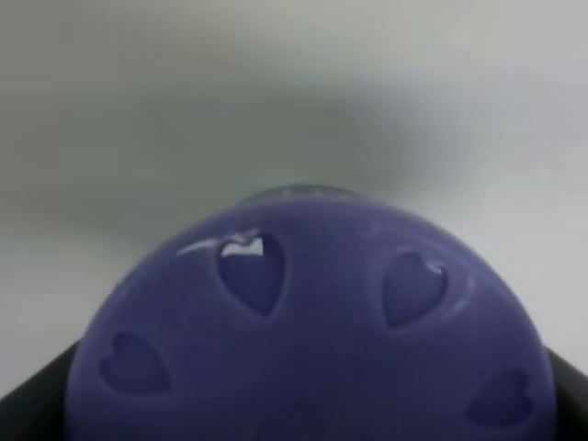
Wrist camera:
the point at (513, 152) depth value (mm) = 161
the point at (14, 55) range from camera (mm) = 157
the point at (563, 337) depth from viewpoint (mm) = 176
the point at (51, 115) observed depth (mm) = 161
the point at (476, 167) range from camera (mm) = 163
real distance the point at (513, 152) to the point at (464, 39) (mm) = 35
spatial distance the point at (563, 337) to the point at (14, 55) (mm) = 184
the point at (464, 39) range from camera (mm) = 153
